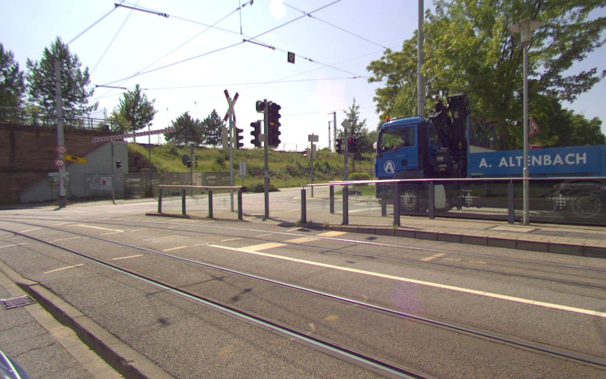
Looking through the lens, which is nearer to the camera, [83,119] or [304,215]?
[304,215]

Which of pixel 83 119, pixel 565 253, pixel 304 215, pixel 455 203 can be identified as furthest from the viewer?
pixel 83 119

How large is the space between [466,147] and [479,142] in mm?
484

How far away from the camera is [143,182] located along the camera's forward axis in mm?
32856

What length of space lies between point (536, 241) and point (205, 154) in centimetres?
5523

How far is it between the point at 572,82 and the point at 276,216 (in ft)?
35.1

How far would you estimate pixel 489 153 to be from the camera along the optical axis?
10.0 m

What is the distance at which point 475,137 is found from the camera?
1078cm

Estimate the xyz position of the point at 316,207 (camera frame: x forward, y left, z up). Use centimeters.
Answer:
(1763, -63, -81)

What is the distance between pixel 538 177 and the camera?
9295mm

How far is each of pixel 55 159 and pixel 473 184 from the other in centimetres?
3211

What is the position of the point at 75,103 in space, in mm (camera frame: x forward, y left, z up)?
(36625, 20967, 7748)

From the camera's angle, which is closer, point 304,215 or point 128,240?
point 128,240

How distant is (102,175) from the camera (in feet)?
112

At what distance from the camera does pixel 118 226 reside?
41.9 ft

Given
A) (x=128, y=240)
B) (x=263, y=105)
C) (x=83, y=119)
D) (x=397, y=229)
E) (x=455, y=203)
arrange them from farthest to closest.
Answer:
(x=83, y=119) → (x=263, y=105) → (x=455, y=203) → (x=128, y=240) → (x=397, y=229)

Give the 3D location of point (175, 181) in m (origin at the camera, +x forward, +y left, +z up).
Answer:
(34.69, 11.17, 0.71)

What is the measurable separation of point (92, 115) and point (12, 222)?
1074 inches

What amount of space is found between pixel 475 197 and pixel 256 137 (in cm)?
686

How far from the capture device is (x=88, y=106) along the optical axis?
3897 cm

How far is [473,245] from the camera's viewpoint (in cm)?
707

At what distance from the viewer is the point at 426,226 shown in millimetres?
8759

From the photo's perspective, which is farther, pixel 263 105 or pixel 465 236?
pixel 263 105
